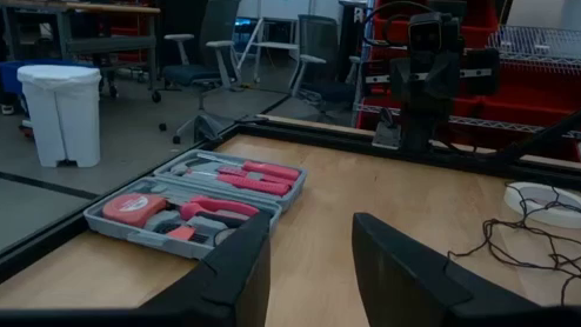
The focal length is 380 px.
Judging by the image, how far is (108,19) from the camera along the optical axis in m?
3.62

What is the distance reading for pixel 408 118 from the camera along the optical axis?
2.380ft

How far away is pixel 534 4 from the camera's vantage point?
216.1 centimetres

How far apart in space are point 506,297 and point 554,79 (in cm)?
230.2

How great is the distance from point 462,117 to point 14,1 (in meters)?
3.42

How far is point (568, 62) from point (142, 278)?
2155 millimetres

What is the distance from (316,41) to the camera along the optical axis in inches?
136.80

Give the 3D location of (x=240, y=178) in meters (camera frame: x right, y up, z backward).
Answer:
(-0.072, -0.021, -0.547)

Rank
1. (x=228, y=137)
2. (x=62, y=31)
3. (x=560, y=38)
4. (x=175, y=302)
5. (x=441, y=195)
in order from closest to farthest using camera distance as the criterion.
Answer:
(x=175, y=302) → (x=441, y=195) → (x=228, y=137) → (x=560, y=38) → (x=62, y=31)

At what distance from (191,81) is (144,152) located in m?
0.67

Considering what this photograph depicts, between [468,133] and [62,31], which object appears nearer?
[468,133]

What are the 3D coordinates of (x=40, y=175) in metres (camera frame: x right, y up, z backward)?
(-1.524, -0.075, -2.264)

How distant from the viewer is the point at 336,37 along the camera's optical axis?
3449mm

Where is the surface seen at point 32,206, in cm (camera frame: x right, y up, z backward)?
(-134.9, -22.4, -193.7)

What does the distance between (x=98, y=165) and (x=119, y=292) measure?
7.948ft

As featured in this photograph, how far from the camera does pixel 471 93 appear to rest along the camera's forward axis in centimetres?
53.4

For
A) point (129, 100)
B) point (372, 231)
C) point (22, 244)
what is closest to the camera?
point (372, 231)

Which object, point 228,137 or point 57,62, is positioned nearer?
point 228,137

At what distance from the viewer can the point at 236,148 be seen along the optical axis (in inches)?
28.60

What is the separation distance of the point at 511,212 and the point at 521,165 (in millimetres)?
195

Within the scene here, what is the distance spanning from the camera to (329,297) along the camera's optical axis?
0.36 metres

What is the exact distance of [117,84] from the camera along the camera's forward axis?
4.61 meters

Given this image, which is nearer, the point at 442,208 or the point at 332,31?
the point at 442,208
